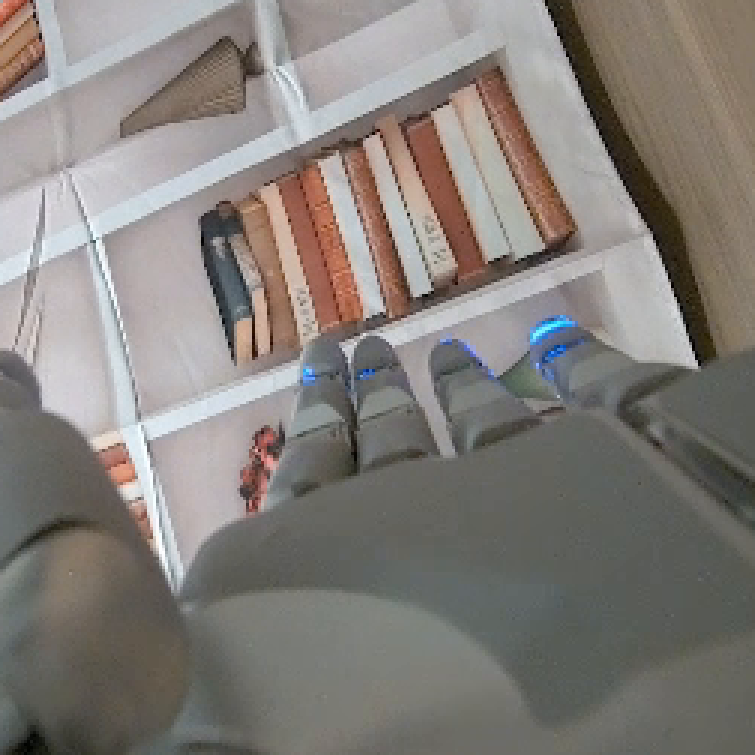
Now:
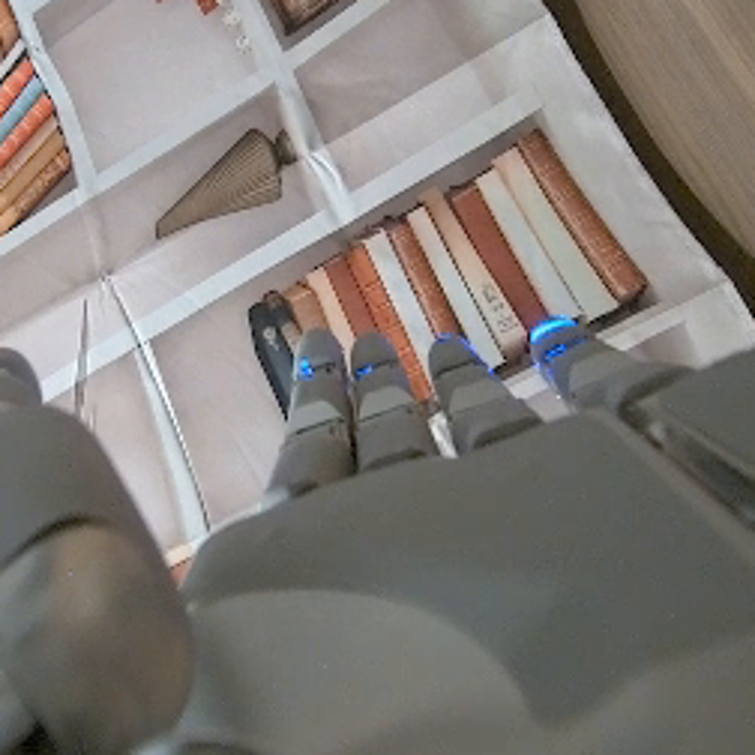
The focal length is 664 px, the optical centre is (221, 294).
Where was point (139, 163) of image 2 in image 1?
[110, 59]
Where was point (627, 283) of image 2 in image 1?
[558, 226]
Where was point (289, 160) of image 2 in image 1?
[255, 72]
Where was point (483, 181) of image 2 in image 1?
[439, 114]
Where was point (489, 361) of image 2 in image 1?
[421, 289]
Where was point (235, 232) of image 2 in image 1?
[196, 138]
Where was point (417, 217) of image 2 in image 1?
[372, 142]
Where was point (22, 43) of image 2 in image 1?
out of view
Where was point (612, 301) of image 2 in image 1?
[541, 242]
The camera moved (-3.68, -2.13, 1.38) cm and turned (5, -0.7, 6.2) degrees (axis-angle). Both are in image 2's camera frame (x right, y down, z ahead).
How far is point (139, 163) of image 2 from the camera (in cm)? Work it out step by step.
Match in image 1: (110, 59)
Lens distortion: small, but non-square pixels can throw off triangulation
Depth ≈ 61.4 cm
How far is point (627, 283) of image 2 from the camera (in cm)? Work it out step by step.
Match in image 1: (558, 226)
Lens distortion: small
Corrected for the turn = (558, 226) rotated by (-5, 0.7, -6.2) degrees = (559, 248)
Disparity in x = 559 - 627 = -68 px
Pixels from centre = 559 - 221 = 338 px
Depth = (focal length · move right - pixels from centre · move ahead) / disparity = (664 · (-3.68) - 338 · 1.38) / (-68) = (-2443.52 - 466.44) / (-68) = -2909.96 / (-68) = 42.8 cm
